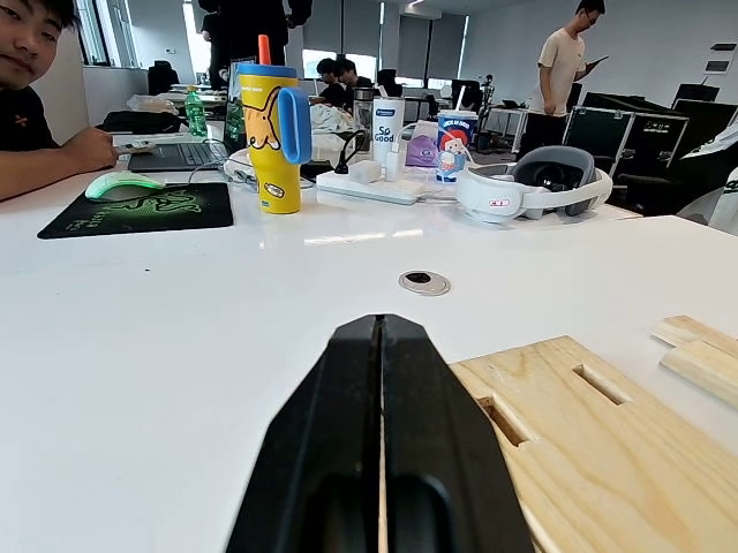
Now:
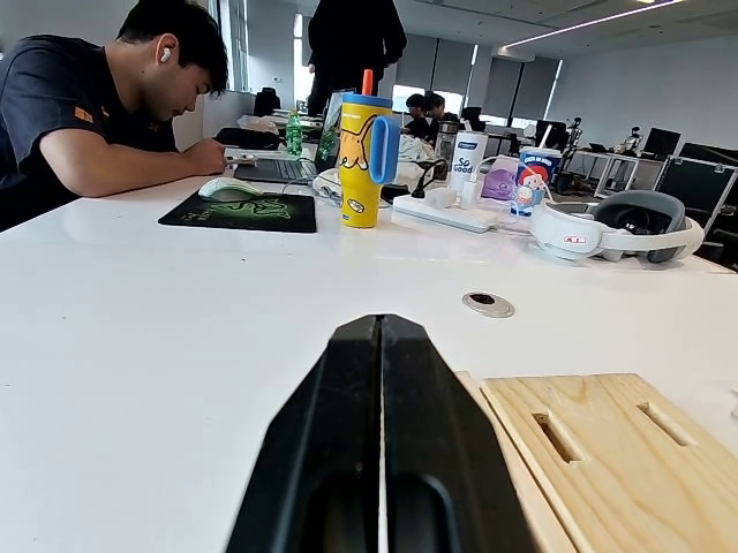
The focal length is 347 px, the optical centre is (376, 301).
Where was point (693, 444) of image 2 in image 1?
[628, 400]
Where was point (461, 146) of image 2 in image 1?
[379, 114]
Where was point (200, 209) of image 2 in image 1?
[89, 213]
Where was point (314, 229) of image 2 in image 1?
[231, 221]
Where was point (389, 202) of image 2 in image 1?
[312, 181]
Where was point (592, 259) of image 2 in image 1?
[517, 220]
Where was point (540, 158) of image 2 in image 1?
[457, 121]
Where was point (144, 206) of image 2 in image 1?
[21, 218]
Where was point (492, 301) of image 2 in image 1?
[429, 278]
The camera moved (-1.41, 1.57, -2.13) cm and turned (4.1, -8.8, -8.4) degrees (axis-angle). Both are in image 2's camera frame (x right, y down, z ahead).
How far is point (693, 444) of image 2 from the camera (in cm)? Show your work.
Same point in image 1: (628, 400)
Lens distortion: small
With the camera's turn undone = (628, 400) rotated by (-4.1, 8.8, 8.4) degrees = (707, 490)
Shift in y = 490 − 444 = 46 px
Pixels from centre = 490 − 301 = 189 px
Depth = (focal length × move down − pixels from centre × move ahead) ÷ shift = (347 × 1.57 − 189 × (-2.13)) ÷ 46 = (544.79 − (-402.57)) ÷ 46 = 947.36 ÷ 46 = 20.6 cm
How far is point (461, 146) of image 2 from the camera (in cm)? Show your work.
Same point in image 1: (379, 114)
Lens distortion: small
With the camera's turn undone = (379, 114) rotated by (-4.1, 8.8, 8.4) degrees = (457, 148)
Shift in x = 457 − 461 = -4 px, too small to triangulate
Estimated depth ≈ 95.6 cm
